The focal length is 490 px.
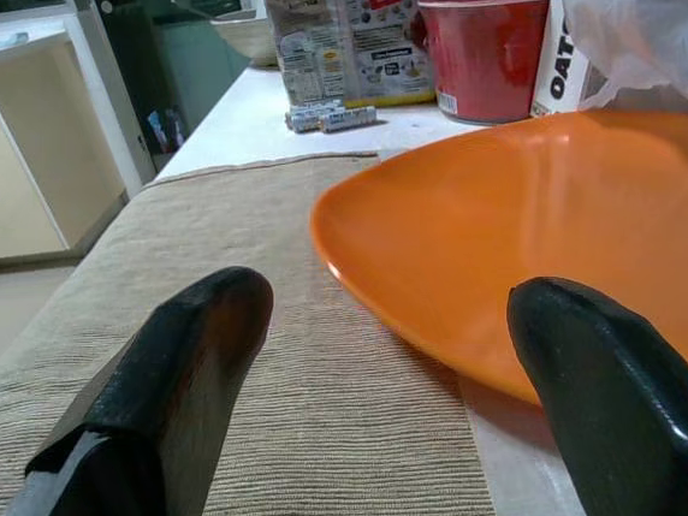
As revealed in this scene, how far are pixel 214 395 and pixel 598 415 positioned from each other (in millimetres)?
61

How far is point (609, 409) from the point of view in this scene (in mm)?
71

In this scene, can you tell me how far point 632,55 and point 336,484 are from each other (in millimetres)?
231

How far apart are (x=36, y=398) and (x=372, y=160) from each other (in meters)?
0.231

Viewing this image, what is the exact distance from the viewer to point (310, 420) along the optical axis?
5.81 inches

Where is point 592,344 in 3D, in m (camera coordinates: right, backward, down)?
(0.039, -0.075, 0.014)

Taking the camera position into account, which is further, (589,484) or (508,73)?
(508,73)

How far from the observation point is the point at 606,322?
74mm

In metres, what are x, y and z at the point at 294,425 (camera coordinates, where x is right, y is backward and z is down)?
(-0.015, -0.147, 0.051)

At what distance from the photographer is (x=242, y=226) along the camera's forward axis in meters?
0.262

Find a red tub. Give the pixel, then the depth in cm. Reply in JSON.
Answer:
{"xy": [488, 49], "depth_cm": 32.1}

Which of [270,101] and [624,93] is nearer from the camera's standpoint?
[624,93]

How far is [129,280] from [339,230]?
10.7cm

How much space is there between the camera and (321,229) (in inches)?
7.69

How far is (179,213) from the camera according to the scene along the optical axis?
288 mm

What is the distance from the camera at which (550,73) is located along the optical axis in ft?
0.987

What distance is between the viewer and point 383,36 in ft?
1.284

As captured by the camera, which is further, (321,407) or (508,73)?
(508,73)
